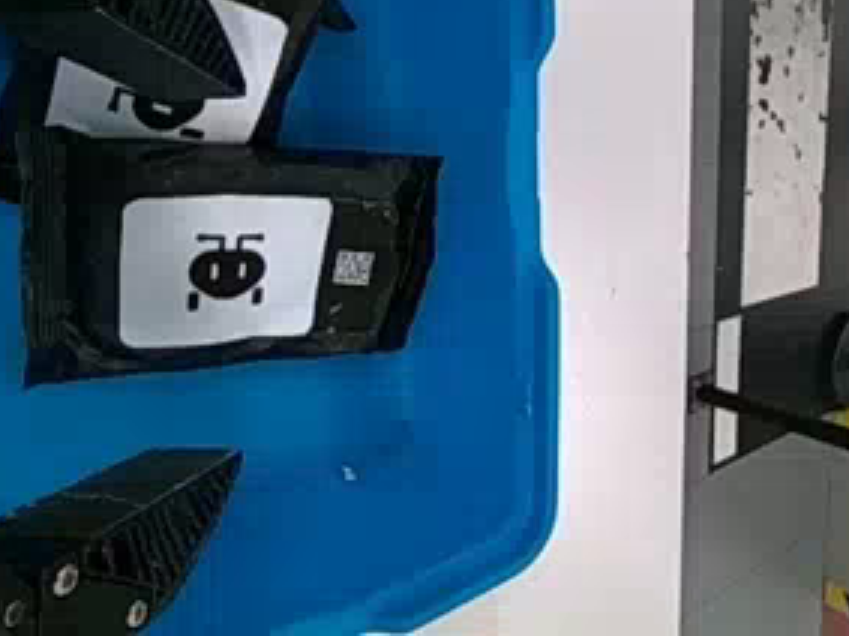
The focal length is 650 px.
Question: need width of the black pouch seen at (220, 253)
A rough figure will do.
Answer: 7cm

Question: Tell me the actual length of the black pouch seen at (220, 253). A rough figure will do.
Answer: 13cm

